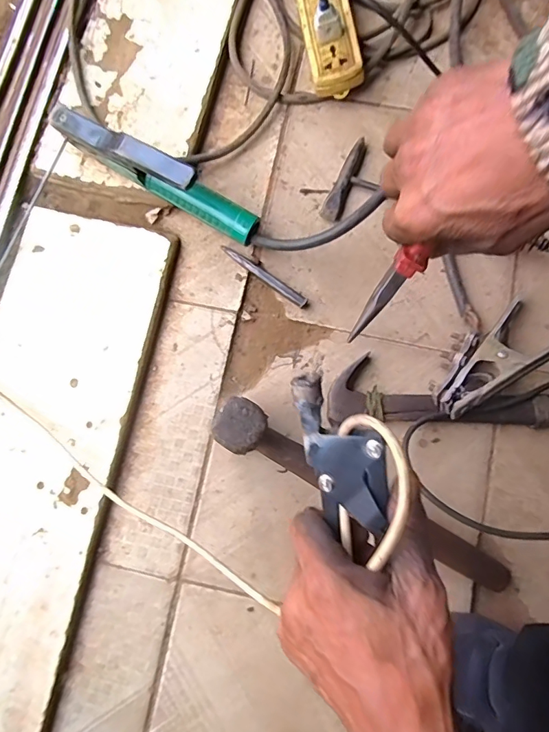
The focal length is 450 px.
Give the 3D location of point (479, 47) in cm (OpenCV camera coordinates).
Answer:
(26.9, -41.9, 60.0)

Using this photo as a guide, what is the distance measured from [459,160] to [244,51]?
1.741 ft

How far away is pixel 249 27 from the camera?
0.617 metres

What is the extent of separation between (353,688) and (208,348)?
0.366m

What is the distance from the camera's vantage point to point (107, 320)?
52.7 centimetres

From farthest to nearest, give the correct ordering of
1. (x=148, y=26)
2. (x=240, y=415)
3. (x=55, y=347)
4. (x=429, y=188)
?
(x=148, y=26) → (x=55, y=347) → (x=240, y=415) → (x=429, y=188)

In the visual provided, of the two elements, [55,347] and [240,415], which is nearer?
[240,415]

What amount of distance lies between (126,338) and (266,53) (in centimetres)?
42.8

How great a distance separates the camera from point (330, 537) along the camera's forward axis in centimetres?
26.0

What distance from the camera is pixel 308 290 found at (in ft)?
1.753

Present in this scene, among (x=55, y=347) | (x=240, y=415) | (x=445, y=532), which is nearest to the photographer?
(x=240, y=415)

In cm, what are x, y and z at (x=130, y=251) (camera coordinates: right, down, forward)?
(-17.3, -13.7, 54.1)

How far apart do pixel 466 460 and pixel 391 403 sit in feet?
0.344

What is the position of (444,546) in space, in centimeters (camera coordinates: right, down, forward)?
(17.1, 18.3, 45.7)

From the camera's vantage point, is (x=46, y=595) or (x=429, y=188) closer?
(x=429, y=188)

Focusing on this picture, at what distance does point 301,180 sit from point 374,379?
0.860ft

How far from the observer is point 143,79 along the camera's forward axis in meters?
0.585

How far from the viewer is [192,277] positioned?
544mm

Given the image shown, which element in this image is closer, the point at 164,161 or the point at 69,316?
the point at 164,161

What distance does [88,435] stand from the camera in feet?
1.634

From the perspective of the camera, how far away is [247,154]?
0.575 meters

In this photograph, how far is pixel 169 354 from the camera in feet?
1.725

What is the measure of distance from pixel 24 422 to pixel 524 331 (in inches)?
22.74
